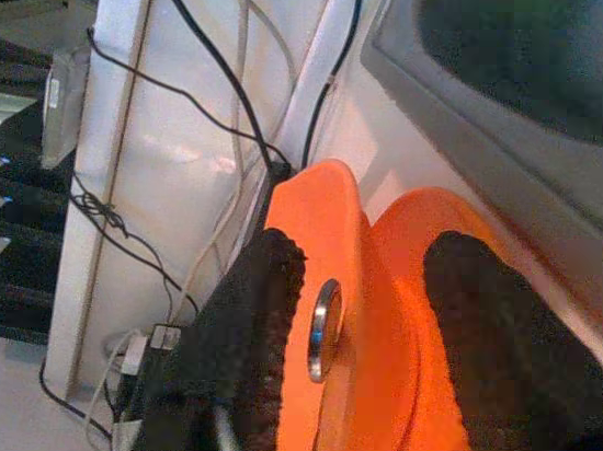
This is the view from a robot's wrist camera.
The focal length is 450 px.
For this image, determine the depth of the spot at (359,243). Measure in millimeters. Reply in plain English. The spot at (359,243) appears at a camera distance of 137 millimetres.
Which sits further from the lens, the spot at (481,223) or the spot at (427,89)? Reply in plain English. Of the spot at (427,89) and the spot at (481,223), the camera is farther from the spot at (427,89).
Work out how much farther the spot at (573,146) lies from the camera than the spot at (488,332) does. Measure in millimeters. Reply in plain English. The spot at (573,146) is more remote from the camera than the spot at (488,332) by 75 millimetres.
